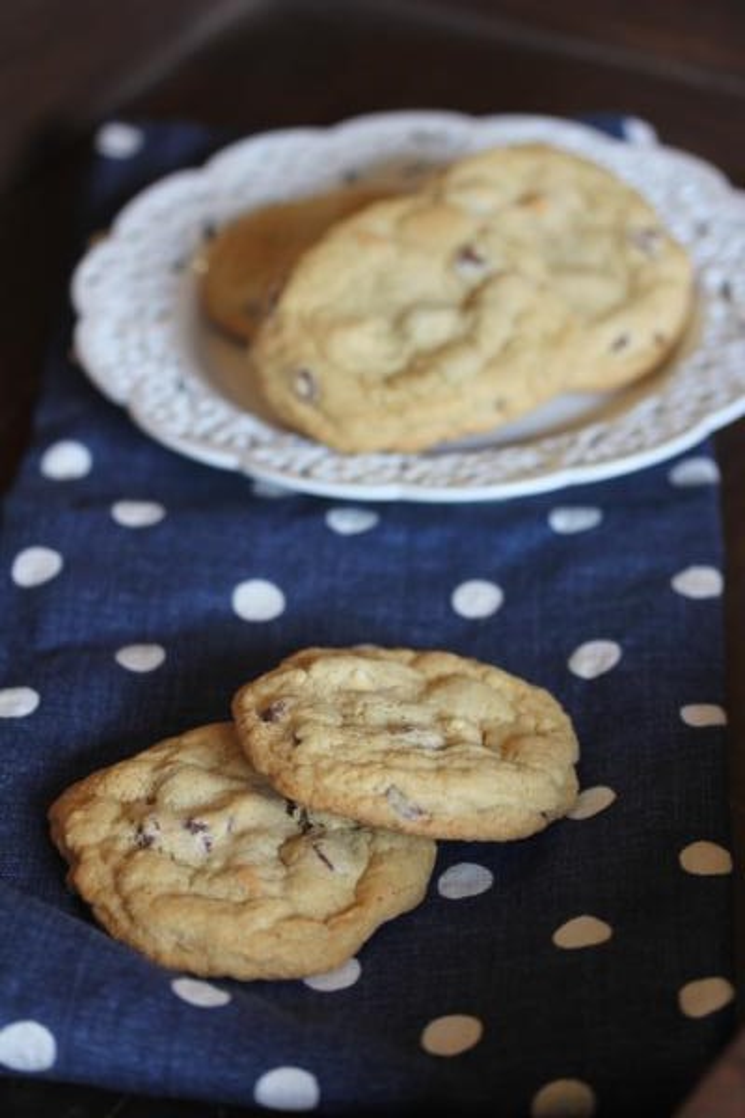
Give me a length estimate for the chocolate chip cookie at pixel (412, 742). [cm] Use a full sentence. The estimate for the length of the chocolate chip cookie at pixel (412, 742) is 8.0 centimeters.
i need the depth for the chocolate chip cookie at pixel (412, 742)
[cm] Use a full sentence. From where the picture was taken, the chocolate chip cookie at pixel (412, 742) is about 61.2 centimeters away.
